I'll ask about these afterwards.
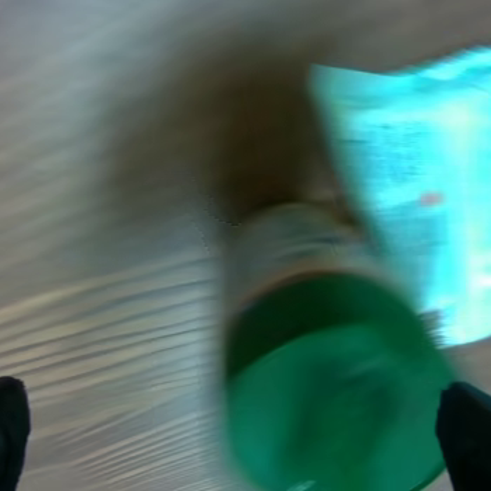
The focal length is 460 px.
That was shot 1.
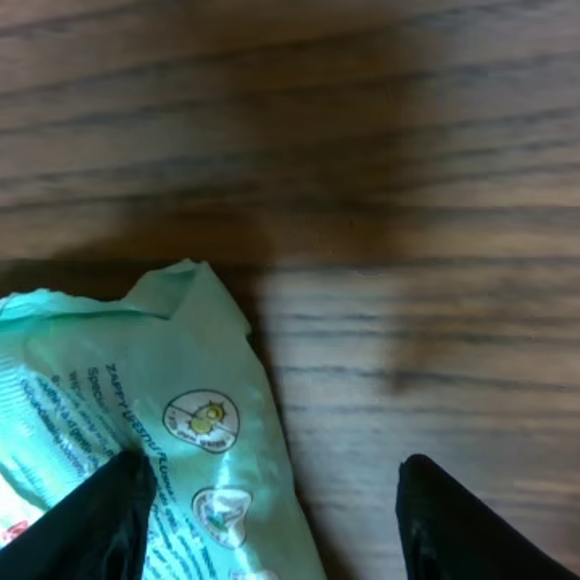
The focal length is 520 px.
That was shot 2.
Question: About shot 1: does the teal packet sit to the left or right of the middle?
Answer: Right

